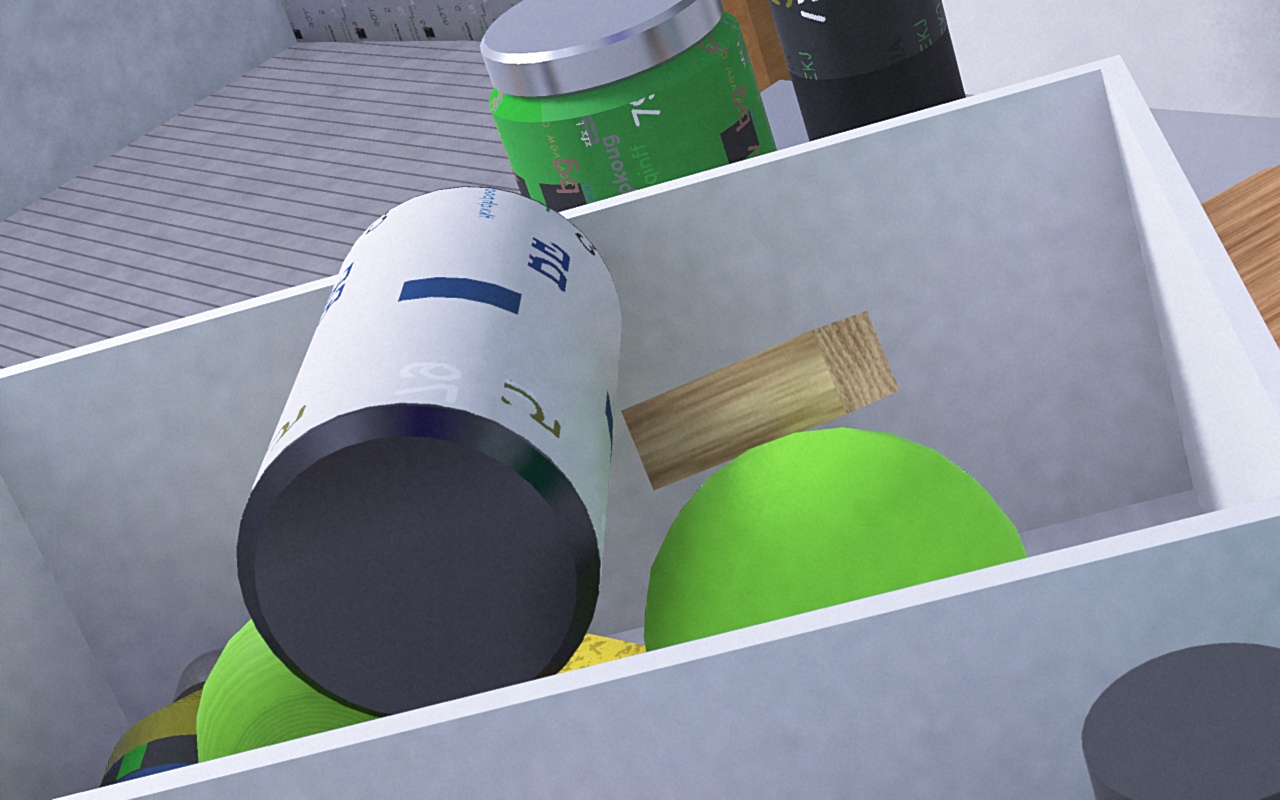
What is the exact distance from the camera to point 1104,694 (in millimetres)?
263

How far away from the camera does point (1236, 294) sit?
39.3cm

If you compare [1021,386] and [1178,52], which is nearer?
[1021,386]

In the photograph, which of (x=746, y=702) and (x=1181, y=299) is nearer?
(x=746, y=702)

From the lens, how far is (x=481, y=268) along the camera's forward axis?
0.441 m

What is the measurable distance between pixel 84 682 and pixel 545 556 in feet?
0.754

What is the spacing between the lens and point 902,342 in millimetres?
536

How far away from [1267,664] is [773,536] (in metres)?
0.153

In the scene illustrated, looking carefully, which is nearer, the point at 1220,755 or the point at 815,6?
the point at 1220,755

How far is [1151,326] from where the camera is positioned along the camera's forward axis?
53.3 cm

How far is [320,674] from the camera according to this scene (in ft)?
1.314

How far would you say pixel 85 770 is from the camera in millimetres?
561

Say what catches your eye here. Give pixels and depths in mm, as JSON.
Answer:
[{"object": "block", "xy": [760, 399], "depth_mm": 438}]

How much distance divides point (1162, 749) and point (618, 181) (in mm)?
428

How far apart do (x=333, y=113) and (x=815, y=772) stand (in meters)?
3.944

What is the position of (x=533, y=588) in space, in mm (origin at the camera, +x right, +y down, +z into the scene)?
(-19, 34, 392)

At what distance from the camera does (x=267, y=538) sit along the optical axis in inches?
15.30

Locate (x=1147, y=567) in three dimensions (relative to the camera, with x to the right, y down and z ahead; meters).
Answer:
(0.078, 0.026, 0.336)
